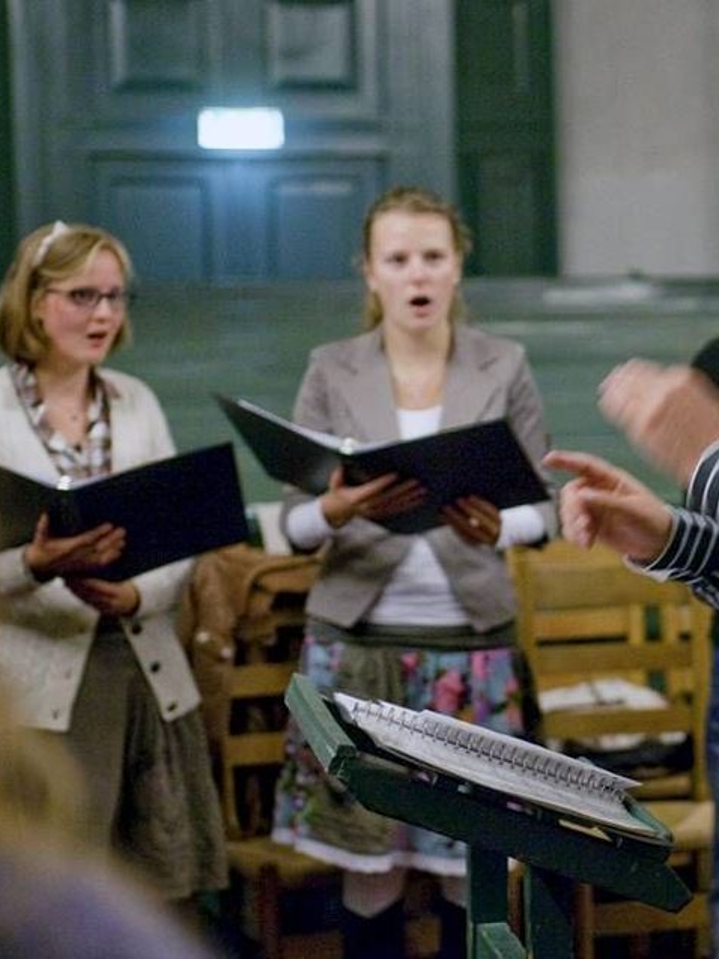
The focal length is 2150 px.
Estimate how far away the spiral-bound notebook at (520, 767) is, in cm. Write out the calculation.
Opposite edges: (339, 715), (651, 819)
Real size ≈ 35.0 cm
Size in pixels = √((651 − 339)² + (819 − 715)²) = 329 px
Depth = focal length × real size / size in pixels = 2150 × 35.0 / 329 = 228.7 cm
